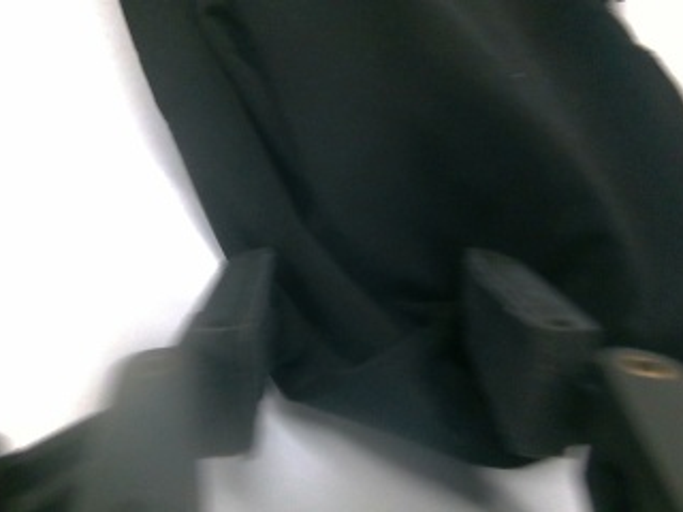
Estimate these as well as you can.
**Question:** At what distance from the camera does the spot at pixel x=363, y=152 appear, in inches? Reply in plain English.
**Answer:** Relative to the camera, the spot at pixel x=363, y=152 sits at a depth of 4.3 inches.

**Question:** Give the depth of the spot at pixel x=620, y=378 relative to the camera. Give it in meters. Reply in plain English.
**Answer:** Measured from the camera, the spot at pixel x=620, y=378 is 0.063 meters away.

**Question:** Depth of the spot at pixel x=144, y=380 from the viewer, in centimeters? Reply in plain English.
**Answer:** Seen from the camera, the spot at pixel x=144, y=380 lies at a depth of 6.3 centimeters.

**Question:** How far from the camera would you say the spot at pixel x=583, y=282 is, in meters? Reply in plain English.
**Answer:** In this image, the depth of the spot at pixel x=583, y=282 is roughly 0.097 meters.

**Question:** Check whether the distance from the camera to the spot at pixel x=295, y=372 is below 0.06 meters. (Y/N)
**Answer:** N

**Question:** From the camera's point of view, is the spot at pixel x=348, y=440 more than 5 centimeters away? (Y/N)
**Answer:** Y

